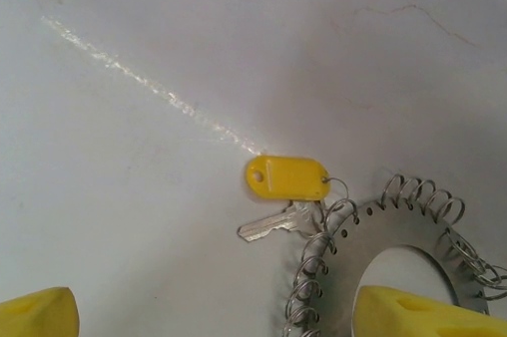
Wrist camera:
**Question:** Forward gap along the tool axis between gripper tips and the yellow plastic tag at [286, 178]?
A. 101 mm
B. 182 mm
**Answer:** A.

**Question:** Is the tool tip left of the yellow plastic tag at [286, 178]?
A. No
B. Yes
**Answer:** B.

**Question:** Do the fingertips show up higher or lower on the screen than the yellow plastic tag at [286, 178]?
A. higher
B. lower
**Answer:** B.

